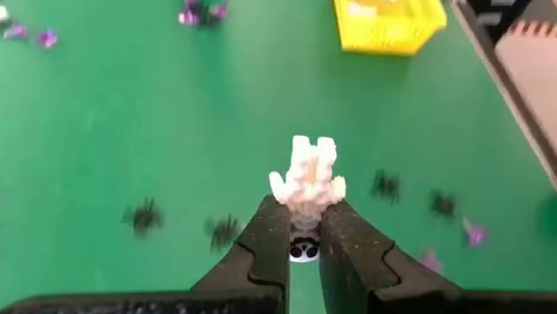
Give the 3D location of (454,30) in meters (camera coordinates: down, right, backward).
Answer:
(-0.166, 0.230, -0.498)

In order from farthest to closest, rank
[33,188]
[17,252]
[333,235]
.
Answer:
[33,188] > [17,252] > [333,235]

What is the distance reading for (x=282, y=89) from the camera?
408mm

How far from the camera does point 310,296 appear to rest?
30.1 cm

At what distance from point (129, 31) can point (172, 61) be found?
70 mm

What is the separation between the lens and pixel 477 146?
1.308ft

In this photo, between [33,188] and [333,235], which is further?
[33,188]

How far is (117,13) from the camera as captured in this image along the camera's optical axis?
0.44 meters

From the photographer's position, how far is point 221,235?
318 mm

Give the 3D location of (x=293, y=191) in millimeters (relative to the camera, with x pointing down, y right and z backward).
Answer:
(9, 4, -100)

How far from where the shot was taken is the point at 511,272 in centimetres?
33.2

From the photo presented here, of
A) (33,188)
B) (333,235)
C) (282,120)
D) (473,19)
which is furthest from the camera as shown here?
(473,19)

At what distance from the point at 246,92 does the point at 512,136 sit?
289mm

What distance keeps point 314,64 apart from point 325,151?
1.137 ft

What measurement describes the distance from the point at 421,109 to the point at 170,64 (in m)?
0.28

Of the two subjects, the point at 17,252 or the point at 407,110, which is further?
the point at 407,110

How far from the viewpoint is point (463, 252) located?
0.34 meters

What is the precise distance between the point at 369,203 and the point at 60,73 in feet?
1.10

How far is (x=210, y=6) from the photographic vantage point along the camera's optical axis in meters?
0.47

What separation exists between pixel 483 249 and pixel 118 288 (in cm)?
30.5

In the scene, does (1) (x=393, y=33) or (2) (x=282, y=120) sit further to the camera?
(1) (x=393, y=33)

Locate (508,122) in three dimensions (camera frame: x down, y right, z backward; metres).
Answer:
(-0.038, 0.252, -0.422)

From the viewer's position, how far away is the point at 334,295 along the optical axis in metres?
0.08
